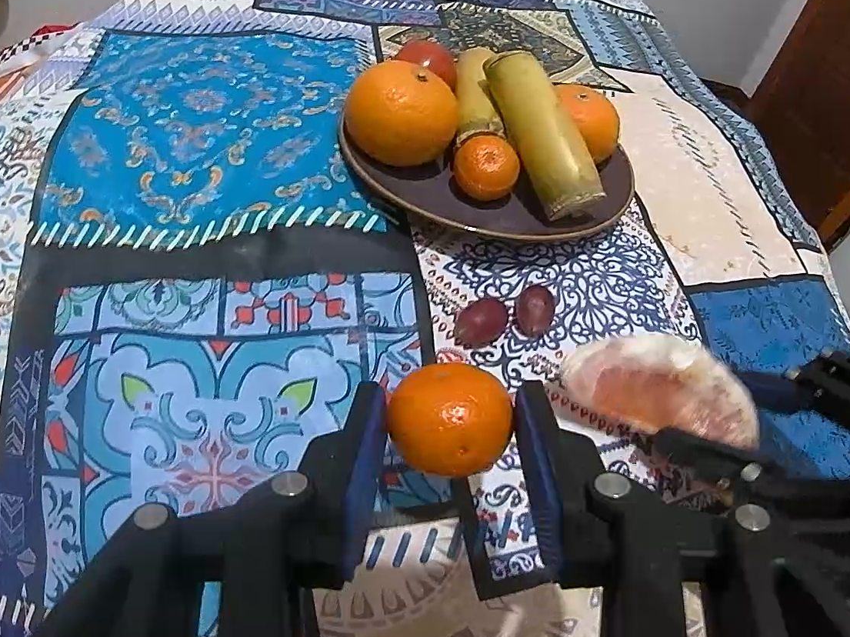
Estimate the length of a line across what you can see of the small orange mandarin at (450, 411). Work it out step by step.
Actual size ≈ 3.0 cm
Edge pixels: (450, 361), (450, 478)
Size in pixels = 478 - 361 = 117 px
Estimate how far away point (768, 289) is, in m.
0.303
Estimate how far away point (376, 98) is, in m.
0.241
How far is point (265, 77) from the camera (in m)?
0.316
